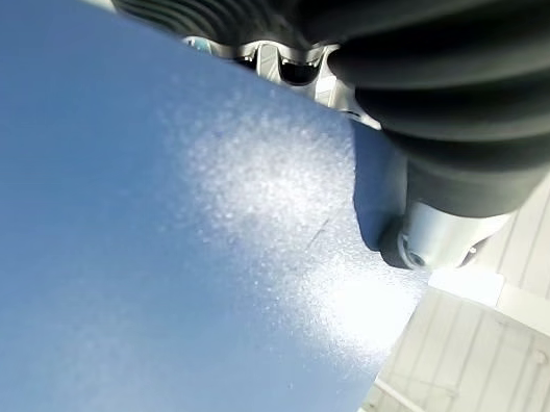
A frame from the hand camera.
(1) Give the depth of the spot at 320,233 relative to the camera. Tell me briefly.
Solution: Estimated at 9.2 centimetres.
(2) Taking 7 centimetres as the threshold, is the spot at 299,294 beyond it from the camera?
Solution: Yes
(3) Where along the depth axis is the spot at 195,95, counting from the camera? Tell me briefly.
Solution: Depth: 6.1 centimetres.
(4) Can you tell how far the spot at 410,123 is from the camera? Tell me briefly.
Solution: Roughly 6.5 centimetres from the viewpoint.
